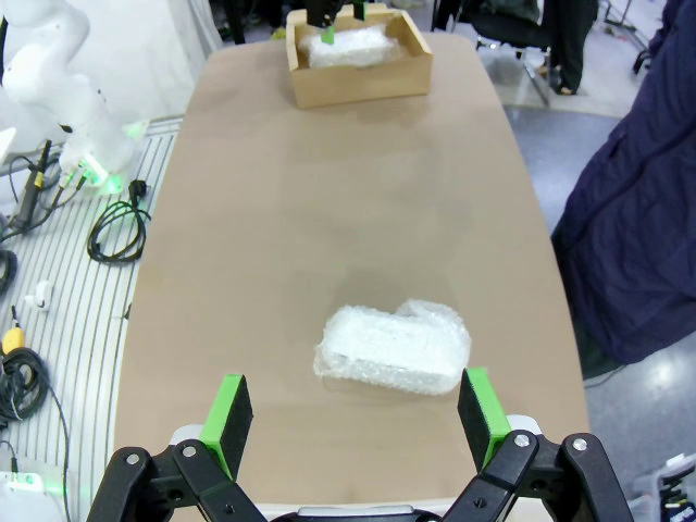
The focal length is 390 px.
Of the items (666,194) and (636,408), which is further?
(636,408)

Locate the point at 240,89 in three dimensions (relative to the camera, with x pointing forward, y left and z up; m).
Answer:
(0.710, 0.212, 0.355)

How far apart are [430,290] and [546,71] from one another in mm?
2357

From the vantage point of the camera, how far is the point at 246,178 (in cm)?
59.5

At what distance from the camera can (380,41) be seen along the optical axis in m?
0.672

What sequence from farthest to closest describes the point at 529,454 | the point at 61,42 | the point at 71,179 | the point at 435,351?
the point at 71,179
the point at 61,42
the point at 435,351
the point at 529,454

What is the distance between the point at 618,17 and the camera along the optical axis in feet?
8.770

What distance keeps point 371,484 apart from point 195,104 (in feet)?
2.364

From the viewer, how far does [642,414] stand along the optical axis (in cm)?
116.1

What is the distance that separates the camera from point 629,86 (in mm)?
2120

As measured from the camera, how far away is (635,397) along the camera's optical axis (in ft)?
3.925

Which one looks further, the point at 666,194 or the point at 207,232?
the point at 207,232

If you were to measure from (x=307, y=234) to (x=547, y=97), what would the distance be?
2146 millimetres

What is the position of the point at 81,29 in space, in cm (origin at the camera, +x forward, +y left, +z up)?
(53.2, 51.2, 45.9)

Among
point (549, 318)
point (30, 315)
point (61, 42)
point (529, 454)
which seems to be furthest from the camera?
point (30, 315)

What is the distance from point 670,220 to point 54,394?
3.262 ft

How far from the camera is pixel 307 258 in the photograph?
522 mm

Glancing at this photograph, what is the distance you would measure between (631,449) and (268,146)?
61.54 inches

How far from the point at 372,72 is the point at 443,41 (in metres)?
0.287

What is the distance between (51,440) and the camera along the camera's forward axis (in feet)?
1.726

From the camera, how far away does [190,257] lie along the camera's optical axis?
53.4cm

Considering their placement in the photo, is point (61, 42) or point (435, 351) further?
point (61, 42)

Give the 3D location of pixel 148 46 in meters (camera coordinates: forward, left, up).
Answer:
(1.513, 0.953, 1.065)
